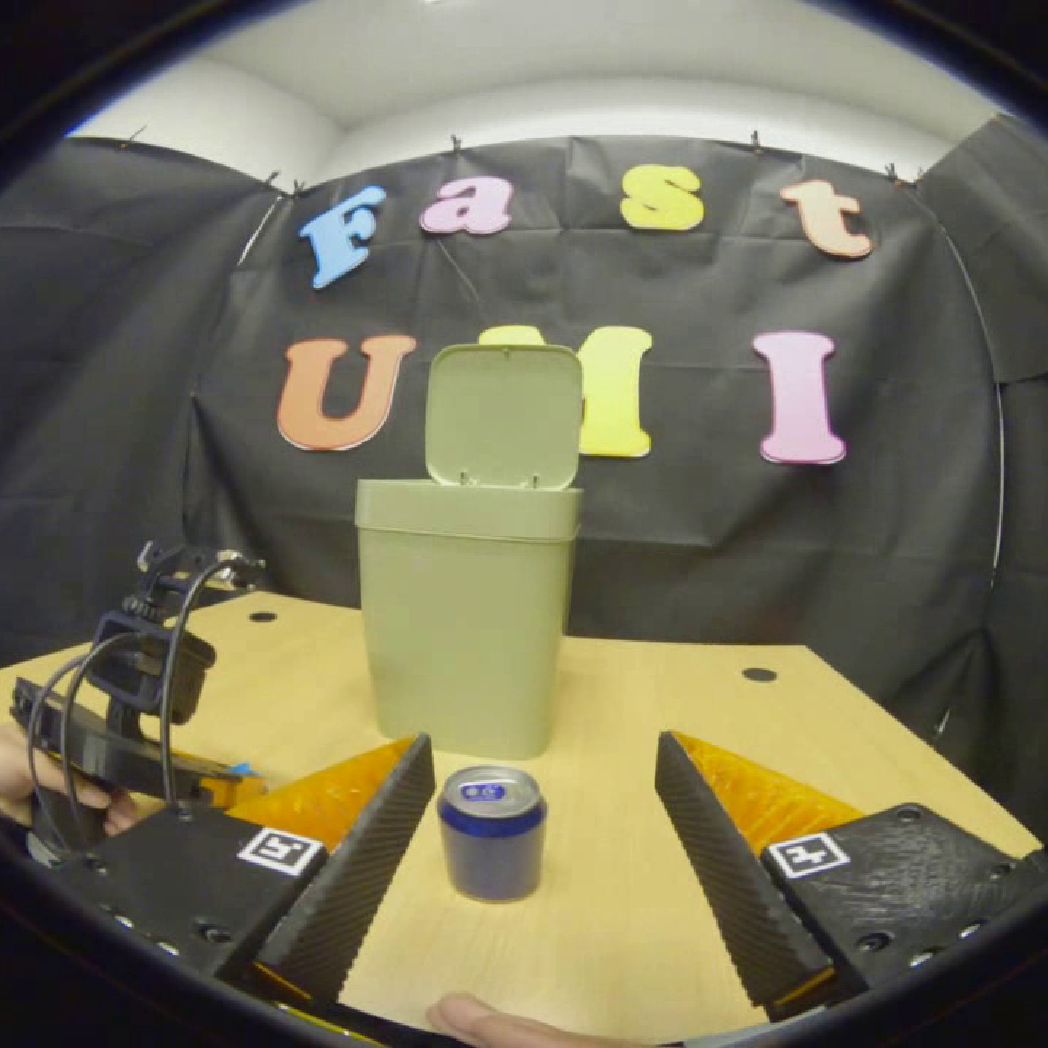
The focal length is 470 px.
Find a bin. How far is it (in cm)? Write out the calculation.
Location: (469, 626)
Endpoints: (359, 549), (571, 552)
Size in the image = sqrt((571 - 359)^2 + (552 - 549)^2) = 212 px
Physical size: about 19.2 cm
Distance from the camera = focal length * physical size / size in the image = 470 * 19.2 / 212 = 42.6 cm
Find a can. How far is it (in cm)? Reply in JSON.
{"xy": [491, 830], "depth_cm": 19.6}
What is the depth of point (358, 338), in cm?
89.1
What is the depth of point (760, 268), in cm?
74.7
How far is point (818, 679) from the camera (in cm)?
63.0
